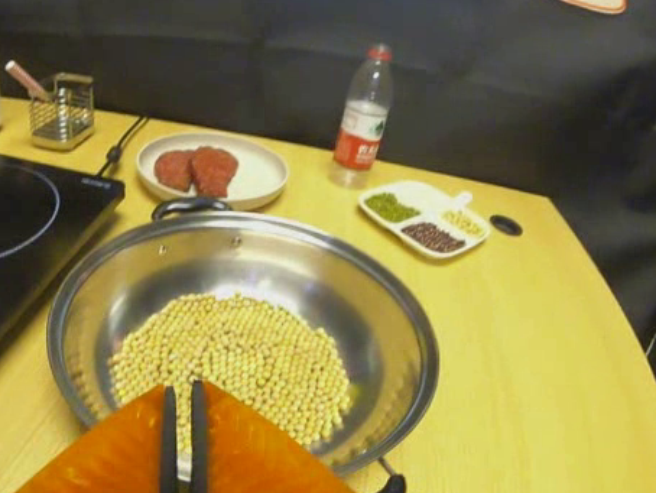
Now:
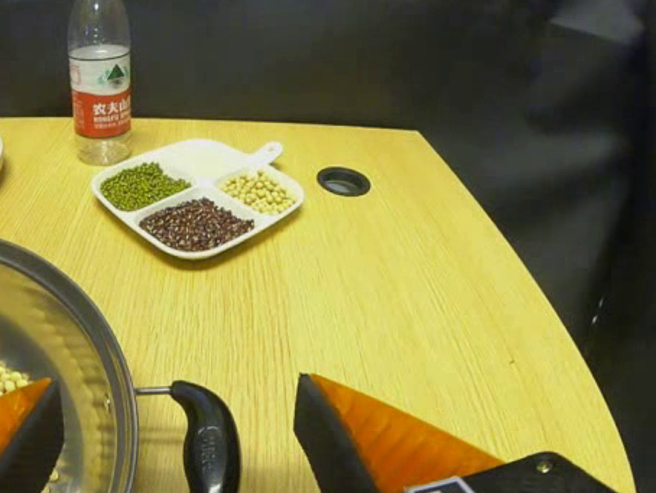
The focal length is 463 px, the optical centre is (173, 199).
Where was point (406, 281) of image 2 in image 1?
[546, 289]
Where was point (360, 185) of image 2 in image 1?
[515, 230]
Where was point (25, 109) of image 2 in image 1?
[268, 132]
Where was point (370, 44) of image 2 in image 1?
[529, 128]
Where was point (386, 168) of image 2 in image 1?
[531, 221]
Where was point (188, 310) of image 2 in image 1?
[438, 289]
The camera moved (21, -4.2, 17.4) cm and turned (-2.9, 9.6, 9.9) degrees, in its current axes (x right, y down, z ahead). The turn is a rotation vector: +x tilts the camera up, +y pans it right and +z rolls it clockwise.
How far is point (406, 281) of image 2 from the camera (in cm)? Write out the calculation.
Same point in image 1: (546, 289)
Lens distortion: too large to triangulate
Depth by eye: about 31.2 cm
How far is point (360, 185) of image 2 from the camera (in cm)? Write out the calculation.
Same point in image 1: (515, 230)
Lens distortion: too large to triangulate
Depth by eye: about 43.0 cm
